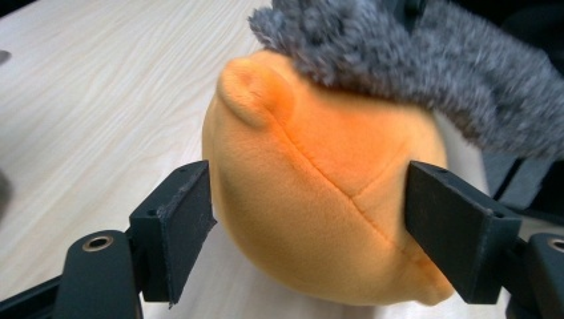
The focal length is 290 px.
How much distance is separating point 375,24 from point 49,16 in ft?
1.649

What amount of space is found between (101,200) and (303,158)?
181 millimetres

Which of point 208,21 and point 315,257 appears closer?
point 315,257

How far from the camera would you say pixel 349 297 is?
0.314 ft

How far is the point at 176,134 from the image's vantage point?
0.797ft

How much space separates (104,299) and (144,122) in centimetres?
23.2

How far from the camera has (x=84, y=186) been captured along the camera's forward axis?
21.2 centimetres

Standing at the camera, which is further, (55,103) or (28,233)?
(55,103)

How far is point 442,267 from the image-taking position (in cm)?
7.8

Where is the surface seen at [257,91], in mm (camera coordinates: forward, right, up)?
(84, -7, 20)

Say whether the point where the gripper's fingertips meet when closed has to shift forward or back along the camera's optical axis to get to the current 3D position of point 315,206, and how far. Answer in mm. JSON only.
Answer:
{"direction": "back", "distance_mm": 27}

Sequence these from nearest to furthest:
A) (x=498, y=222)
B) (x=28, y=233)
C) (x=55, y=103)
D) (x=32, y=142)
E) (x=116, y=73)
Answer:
(x=498, y=222) → (x=28, y=233) → (x=32, y=142) → (x=55, y=103) → (x=116, y=73)

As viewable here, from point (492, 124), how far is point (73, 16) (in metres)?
0.508

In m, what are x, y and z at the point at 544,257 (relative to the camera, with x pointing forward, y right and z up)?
(0.058, 0.053, -0.020)

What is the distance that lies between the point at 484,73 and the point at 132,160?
23.5 cm

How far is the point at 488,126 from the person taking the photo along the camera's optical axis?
0.133 metres

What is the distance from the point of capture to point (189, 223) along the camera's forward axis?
81mm

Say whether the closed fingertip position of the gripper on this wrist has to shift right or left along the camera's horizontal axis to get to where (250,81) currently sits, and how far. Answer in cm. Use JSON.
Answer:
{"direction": "left", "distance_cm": 1.9}

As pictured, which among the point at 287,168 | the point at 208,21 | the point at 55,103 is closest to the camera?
the point at 287,168

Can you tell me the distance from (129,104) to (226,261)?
187 mm

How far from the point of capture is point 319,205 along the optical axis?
0.087 metres

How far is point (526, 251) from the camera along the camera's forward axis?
0.210 ft

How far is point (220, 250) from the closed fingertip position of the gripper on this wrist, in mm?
93

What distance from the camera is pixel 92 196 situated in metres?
0.206

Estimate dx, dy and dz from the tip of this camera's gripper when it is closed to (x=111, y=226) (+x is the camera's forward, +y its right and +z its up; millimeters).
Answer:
(77, -123, -37)

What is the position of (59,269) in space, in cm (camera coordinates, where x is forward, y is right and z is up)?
(17.3, -13.5, -6.6)

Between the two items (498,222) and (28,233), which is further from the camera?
(28,233)
